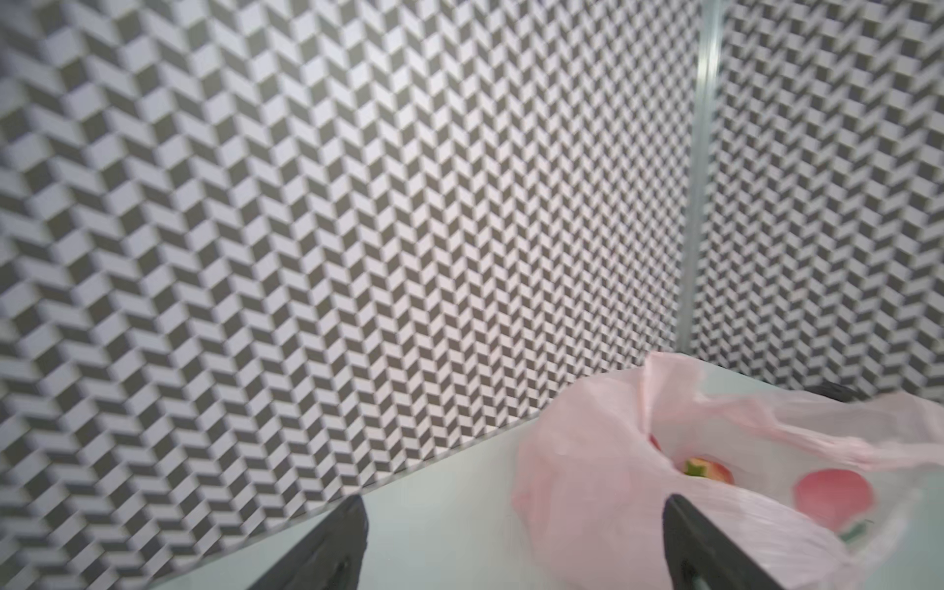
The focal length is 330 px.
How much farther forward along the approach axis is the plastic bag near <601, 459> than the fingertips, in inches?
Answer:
Still 5.4 in.
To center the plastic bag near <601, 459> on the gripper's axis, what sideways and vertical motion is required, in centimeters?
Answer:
Shift 8.9 cm to the right and 14.1 cm down.
